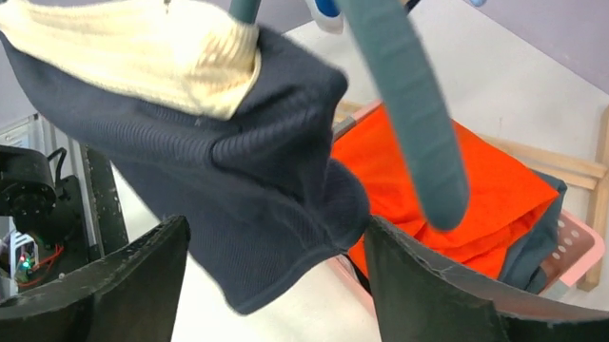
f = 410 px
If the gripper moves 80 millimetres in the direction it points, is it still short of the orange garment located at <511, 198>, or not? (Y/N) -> Y.
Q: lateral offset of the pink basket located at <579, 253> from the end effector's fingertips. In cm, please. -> 29.1 centimetres right.
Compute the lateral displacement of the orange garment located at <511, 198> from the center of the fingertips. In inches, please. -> 8.8 inches right.
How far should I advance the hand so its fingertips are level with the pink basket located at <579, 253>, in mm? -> 109 millimetres.
